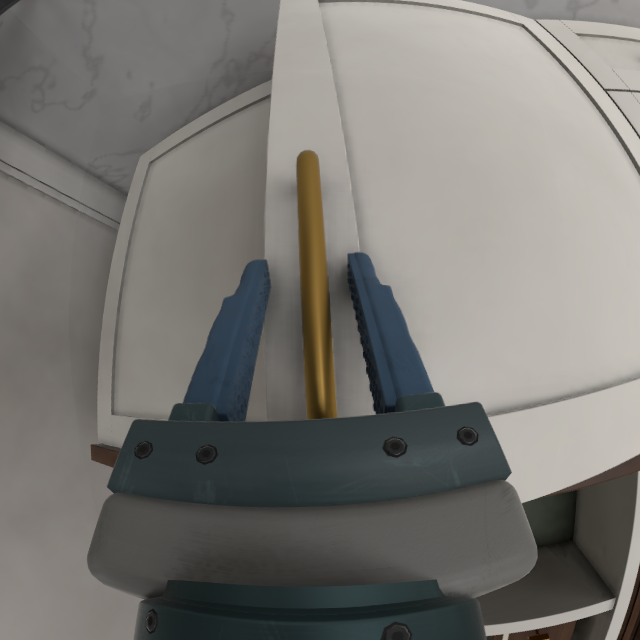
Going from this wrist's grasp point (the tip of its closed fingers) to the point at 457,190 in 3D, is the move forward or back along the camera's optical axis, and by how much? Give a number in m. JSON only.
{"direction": "forward", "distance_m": 0.026}

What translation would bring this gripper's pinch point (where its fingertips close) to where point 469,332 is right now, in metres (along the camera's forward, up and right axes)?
(0.000, -0.033, 0.090)

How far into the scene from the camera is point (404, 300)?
0.569 feet

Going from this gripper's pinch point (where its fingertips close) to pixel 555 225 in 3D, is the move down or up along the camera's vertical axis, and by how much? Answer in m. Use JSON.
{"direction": "up", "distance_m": 0.043}

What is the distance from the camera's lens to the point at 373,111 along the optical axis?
21.7cm

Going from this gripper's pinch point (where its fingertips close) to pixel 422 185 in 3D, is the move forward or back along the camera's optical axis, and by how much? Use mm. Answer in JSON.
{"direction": "forward", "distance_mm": 28}

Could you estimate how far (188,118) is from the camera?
0.643m

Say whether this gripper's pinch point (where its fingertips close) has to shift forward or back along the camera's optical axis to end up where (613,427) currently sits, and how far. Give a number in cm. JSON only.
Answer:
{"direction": "back", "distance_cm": 3.0}

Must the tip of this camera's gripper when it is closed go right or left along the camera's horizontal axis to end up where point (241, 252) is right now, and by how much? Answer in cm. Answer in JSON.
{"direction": "left", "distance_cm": 9.6}

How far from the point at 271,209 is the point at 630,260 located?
0.289m

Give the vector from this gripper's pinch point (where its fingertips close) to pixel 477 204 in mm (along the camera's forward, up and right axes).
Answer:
(23, 52, 113)

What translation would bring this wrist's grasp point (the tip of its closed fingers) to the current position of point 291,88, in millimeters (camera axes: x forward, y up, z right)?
(55, 170, -18)

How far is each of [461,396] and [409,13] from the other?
482 millimetres

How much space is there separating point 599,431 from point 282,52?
16.36 inches

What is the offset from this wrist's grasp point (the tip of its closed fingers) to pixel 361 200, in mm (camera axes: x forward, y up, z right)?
(26, 50, 33)

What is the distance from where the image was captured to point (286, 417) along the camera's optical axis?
153 mm

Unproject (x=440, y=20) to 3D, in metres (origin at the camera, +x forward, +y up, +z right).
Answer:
(0.276, 0.409, 0.165)

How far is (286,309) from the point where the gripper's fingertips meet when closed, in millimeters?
24

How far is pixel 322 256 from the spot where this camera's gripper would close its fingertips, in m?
0.035

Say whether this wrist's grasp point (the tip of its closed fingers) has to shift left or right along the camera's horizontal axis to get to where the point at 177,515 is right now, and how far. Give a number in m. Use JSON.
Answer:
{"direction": "left", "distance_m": 0.019}
